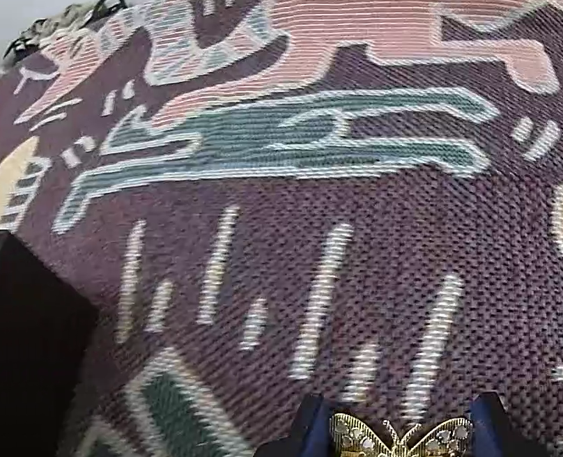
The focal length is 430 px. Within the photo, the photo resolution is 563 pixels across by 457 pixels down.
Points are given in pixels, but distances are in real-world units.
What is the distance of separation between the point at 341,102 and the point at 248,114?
1.95 inches

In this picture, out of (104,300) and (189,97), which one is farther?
(189,97)

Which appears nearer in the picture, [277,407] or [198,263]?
[277,407]

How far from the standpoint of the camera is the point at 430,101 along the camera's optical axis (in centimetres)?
19.8

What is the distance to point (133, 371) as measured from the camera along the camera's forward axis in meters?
0.151

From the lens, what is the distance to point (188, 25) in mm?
308

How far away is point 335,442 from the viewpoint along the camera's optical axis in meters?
0.113

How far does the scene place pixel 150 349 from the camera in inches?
6.09

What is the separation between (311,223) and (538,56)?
172 millimetres

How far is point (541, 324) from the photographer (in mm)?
119

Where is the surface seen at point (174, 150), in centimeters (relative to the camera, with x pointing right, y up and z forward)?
(-5.8, 4.2, 22.3)

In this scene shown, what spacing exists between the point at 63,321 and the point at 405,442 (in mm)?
133

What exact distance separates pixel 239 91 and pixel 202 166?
0.061 m

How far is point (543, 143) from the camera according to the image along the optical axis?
0.165m

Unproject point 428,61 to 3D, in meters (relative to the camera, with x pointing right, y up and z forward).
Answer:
(0.077, 0.097, 0.221)

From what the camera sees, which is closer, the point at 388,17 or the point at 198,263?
the point at 198,263

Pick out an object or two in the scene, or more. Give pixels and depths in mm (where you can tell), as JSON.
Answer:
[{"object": "black open-top jewelry box", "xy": [8, 396]}, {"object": "purple woven cloth", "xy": [391, 264], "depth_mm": 148}]

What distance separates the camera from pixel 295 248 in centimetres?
16.4
